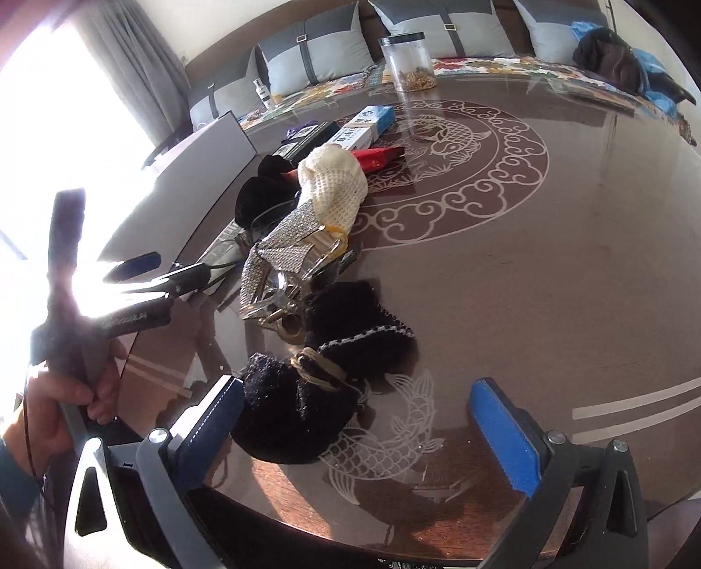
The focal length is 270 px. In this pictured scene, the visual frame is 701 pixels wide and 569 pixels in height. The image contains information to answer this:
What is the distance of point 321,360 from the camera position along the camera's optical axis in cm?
12.5

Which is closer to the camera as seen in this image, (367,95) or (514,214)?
(514,214)

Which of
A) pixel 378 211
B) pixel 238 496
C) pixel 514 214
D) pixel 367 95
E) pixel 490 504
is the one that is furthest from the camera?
pixel 367 95

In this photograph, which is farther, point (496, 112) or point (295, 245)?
point (496, 112)

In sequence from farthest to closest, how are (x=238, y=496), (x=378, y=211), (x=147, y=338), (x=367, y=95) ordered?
(x=367, y=95) > (x=147, y=338) > (x=378, y=211) > (x=238, y=496)

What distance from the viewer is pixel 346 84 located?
2.636ft

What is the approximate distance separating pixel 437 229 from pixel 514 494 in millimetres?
175

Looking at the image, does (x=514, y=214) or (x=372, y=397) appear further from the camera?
(x=514, y=214)

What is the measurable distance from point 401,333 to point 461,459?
2.85 inches

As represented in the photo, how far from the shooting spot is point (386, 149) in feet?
0.72

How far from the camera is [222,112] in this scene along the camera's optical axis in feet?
3.69

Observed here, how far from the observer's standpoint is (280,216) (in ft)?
0.70

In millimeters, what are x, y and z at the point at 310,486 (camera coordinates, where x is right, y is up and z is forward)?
(-24, -102, 121)

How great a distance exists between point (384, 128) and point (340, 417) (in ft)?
1.07

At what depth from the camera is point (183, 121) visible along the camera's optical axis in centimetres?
124.1

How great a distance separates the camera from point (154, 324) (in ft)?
0.46

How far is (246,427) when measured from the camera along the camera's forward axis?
11.3 centimetres

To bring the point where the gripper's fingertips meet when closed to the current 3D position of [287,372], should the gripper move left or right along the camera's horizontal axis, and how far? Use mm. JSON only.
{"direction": "left", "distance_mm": 33}

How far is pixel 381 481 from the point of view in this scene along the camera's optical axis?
4.46 inches

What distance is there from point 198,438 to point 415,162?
273mm

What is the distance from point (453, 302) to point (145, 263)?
0.29 meters

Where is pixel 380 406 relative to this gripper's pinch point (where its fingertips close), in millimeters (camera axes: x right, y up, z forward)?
(12, -20, 6)

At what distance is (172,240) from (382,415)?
1.111 feet

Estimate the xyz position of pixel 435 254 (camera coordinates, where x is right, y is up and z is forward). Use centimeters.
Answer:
(5.4, 3.1, 17.4)

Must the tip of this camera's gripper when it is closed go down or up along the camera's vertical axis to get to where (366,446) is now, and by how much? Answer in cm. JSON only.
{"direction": "down", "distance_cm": 3.9}

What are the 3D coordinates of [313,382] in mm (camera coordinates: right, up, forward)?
(-20, -38, 122)

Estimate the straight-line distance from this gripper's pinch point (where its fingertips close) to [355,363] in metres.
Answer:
0.007
